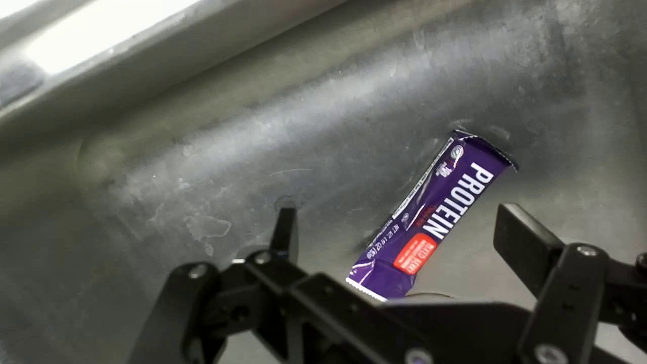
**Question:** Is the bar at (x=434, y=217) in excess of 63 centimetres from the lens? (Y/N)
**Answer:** N

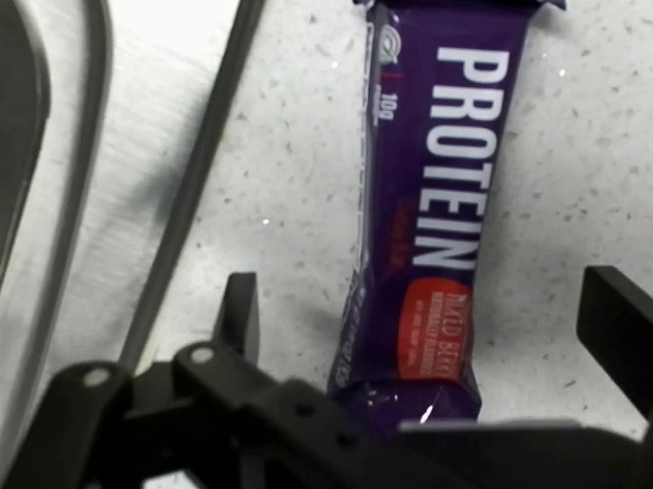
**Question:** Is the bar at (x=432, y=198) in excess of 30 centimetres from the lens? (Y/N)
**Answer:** N

